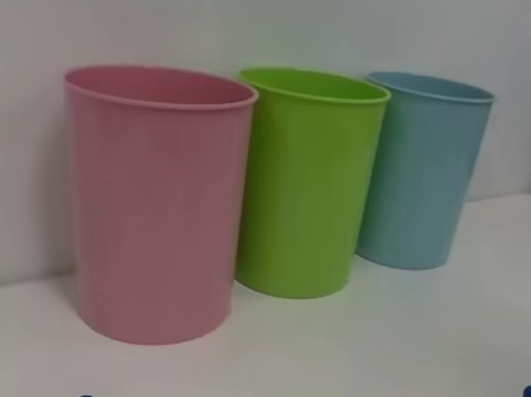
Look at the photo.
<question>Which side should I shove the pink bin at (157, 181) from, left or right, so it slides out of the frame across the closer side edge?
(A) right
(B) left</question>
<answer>A</answer>
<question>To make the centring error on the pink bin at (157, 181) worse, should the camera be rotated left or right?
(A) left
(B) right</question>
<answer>B</answer>
